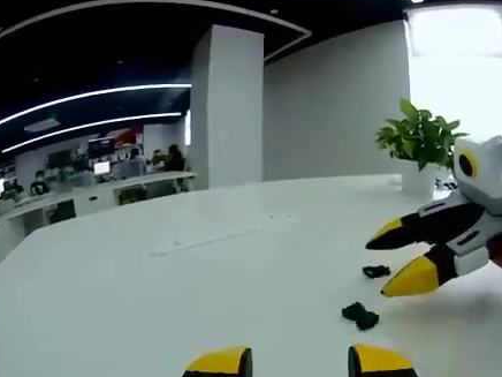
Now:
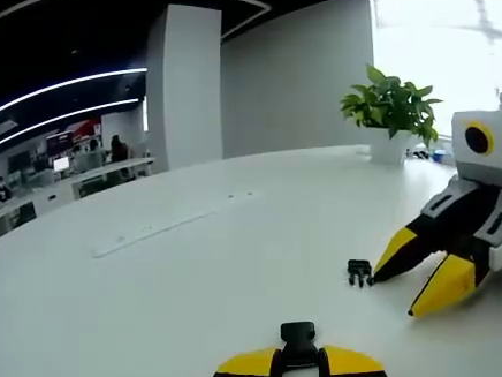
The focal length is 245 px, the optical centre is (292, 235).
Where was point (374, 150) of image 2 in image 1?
[405, 181]
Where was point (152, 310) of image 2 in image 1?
[209, 296]
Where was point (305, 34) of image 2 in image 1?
[344, 61]
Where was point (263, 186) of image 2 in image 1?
[300, 210]
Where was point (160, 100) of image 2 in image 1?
[204, 117]
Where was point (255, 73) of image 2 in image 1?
[296, 97]
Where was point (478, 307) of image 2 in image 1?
[464, 315]
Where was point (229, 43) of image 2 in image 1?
[272, 66]
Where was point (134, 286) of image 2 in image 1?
[192, 278]
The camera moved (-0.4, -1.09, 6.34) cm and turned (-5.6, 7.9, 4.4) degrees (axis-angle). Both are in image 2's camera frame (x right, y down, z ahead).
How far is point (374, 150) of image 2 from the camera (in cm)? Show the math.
In image 1: (405, 181)
Lens distortion: too large to triangulate
Depth ≈ 80.9 cm
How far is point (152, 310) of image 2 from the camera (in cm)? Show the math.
In image 1: (209, 296)
Lens distortion: too large to triangulate
Depth ≈ 15.6 cm
